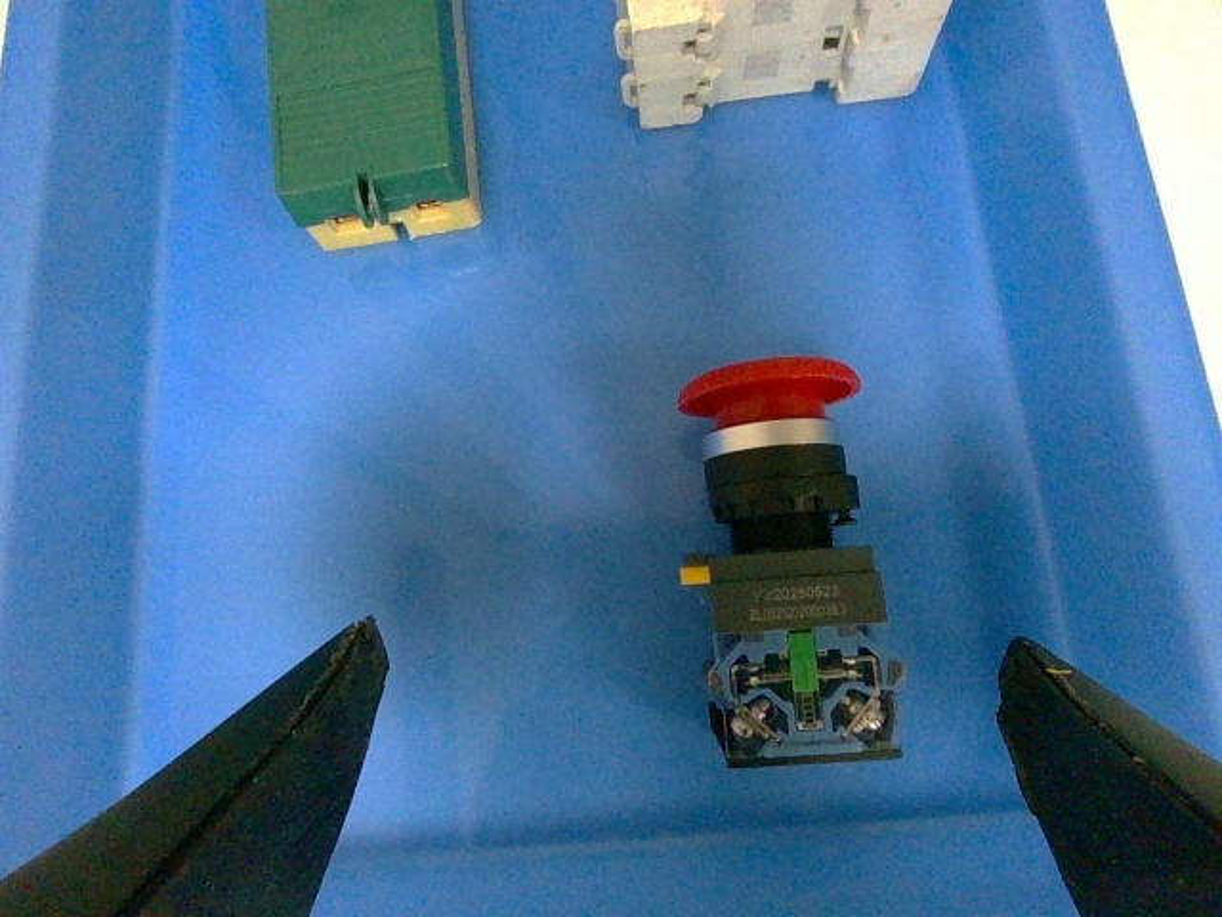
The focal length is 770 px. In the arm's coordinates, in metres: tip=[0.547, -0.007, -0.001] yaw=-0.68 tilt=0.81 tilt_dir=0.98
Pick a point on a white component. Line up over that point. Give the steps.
White component: at (779, 54)
Going straight down, the gripper lands at: (674, 657)
Gap right in the image ≈ 0.027 m
Gap up in the image ≈ 0.141 m
Image right, in the arm's axes = (cos(yaw), sin(yaw)) = (cos(-0.68), sin(-0.68)) = (0.778, -0.629)
Image up, in the arm's axes = (-sin(yaw), cos(yaw)) = (0.629, 0.778)
Move = gap right × image right + gap up × image up = 0.027 × (0.778, -0.629) + 0.141 × (0.629, 0.778) = (0.110, 0.093) m
New position = tip + move = (0.547, -0.007) + (0.110, 0.093) = (0.657, 0.086) m
Length of the move = √(0.110² + 0.093²) = 0.144 m
Lined up to begin with (within 0.02 m)? 0.144 ≥ 0.02, so no
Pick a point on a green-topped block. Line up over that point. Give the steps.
Green-topped block: at (369, 115)
Going straight down, the gripper lands at: (674, 657)
Gap right in the image ≈ -0.070 m
Gap up in the image ≈ 0.121 m
Image right, in the arm's axes = (cos(yaw), sin(yaw)) = (cos(-0.68), sin(-0.68)) = (0.778, -0.629)
Image up, in the arm's axes = (-sin(yaw), cos(yaw)) = (0.629, 0.778)
Move = gap right × image right + gap up × image up = -0.070 × (0.778, -0.629) + 0.121 × (0.629, 0.778) = (0.022, 0.138) m
New position = tip + move = (0.547, -0.007) + (0.022, 0.138) = (0.569, 0.131) m
Length of the move = √(0.022² + 0.138²) = 0.140 m
Lined up to begin with (within 0.02 m)? 0.140 ≥ 0.02, so no
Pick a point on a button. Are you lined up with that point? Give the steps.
Button: at (793, 593)
Going straight down, the gripper lands at: (674, 657)
Gap right in the image ≈ 0.022 m
Gap up in the image ≈ 0.010 m
Image right, in the arm's axes = (cos(yaw), sin(yaw)) = (cos(-0.68), sin(-0.68)) = (0.778, -0.629)
Image up, in the arm's axes = (-sin(yaw), cos(yaw)) = (0.629, 0.778)
Move = gap right × image right + gap up × image up = 0.022 × (0.778, -0.629) + 0.010 × (0.629, 0.778) = (0.023, -0.006) m
New position = tip + move = (0.547, -0.007) + (0.023, -0.006) = (0.570, -0.013) m
Length of the move = √(0.023² + (-0.006)²) = 0.024 m
Lined up (within 0.02 m)? 0.024 ≥ 0.02, so no
